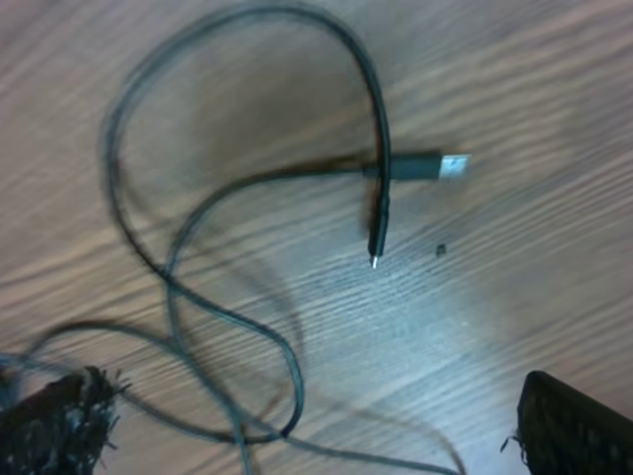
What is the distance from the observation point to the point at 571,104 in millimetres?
196

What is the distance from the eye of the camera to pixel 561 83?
0.19 metres

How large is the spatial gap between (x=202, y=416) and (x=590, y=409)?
23.8cm

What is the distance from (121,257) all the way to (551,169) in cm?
22.1

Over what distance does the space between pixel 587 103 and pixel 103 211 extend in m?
0.24

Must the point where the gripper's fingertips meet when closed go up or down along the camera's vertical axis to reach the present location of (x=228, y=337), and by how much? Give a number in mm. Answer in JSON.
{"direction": "down", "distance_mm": 22}

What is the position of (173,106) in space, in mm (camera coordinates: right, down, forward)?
(-64, -59, 192)

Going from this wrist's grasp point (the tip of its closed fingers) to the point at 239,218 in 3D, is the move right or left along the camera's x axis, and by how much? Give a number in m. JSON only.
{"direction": "left", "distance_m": 0.039}

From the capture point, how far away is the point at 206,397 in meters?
0.26

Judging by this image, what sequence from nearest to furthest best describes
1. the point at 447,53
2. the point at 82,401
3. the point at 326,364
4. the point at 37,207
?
1. the point at 82,401
2. the point at 447,53
3. the point at 37,207
4. the point at 326,364

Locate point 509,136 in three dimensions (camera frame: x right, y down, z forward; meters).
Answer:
(0.092, -0.048, 0.201)

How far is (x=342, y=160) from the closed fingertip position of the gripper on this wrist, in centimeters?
13.0

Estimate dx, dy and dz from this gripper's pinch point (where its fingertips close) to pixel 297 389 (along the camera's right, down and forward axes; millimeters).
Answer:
(-12, 57, 163)

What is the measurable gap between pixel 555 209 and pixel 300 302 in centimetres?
14.2

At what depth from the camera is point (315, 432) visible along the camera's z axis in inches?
10.73

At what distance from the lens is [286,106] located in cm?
19.3

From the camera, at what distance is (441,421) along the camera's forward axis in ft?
0.89

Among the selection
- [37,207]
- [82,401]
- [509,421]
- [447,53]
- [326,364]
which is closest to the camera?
[82,401]

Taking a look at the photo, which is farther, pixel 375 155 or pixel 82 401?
pixel 375 155

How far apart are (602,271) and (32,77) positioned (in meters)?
0.30

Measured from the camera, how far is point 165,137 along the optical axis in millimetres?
197

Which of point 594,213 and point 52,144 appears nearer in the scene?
point 52,144

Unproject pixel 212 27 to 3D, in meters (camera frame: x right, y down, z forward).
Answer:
(-0.044, -0.088, 0.179)

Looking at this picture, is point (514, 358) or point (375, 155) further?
point (514, 358)

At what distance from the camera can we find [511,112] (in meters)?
0.20

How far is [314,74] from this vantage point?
0.19 meters

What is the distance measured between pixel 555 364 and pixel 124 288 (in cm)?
25.4
